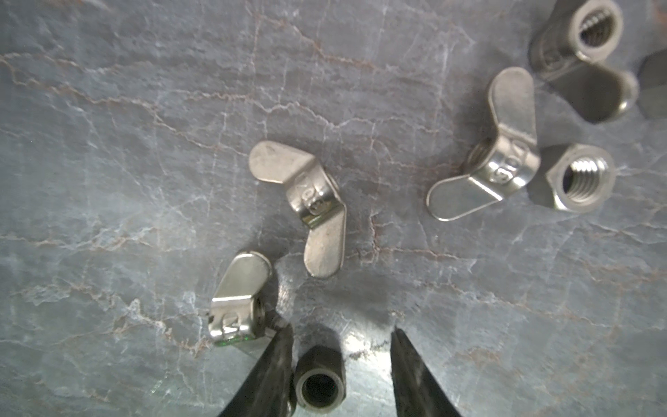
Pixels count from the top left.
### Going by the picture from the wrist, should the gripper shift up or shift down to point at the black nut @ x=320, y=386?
down

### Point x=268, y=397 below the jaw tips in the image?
yes

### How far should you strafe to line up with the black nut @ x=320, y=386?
left: 0.8 centimetres

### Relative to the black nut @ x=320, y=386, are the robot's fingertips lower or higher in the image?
higher

